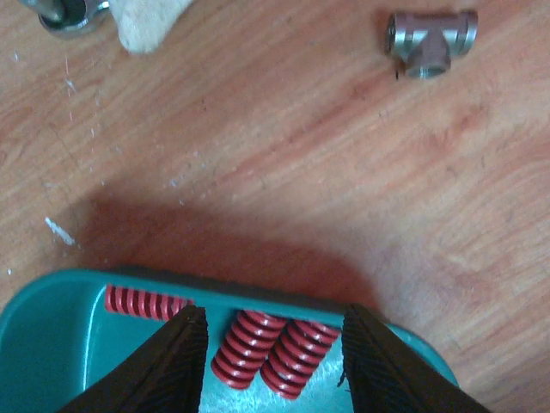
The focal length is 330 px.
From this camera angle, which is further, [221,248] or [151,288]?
[221,248]

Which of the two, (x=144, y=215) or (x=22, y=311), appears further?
(x=144, y=215)

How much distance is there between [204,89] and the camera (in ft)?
0.741

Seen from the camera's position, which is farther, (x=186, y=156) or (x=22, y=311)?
(x=186, y=156)

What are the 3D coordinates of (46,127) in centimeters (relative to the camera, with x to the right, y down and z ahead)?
(-16.0, -5.5, 23.5)

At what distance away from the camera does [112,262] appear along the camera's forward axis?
23.7cm

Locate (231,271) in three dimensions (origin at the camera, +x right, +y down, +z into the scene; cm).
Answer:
(-2.8, 4.6, 23.1)

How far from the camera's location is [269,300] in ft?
0.548

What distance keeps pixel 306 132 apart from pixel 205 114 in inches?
2.73

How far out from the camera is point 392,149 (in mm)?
220

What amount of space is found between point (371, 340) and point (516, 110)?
0.713 feet

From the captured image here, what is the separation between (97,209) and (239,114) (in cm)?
12.1

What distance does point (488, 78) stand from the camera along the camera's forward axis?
213mm

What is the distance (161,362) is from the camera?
64 millimetres

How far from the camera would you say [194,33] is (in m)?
0.224

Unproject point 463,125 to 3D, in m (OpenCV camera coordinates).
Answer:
(0.125, -0.052, 0.216)

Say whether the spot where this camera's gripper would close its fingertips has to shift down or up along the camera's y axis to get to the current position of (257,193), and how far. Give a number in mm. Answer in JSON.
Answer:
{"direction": "up", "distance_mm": 41}

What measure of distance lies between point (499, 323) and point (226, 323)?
183 mm

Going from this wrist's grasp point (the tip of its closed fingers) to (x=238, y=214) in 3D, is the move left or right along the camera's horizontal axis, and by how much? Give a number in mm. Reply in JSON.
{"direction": "left", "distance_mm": 24}

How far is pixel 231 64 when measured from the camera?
0.735 ft

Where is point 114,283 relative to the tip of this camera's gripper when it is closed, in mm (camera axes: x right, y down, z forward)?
(-80, 7, 72)

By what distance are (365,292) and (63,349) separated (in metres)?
0.207

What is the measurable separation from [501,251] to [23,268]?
334 mm

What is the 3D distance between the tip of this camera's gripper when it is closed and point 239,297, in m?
0.071

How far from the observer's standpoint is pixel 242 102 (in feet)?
0.737
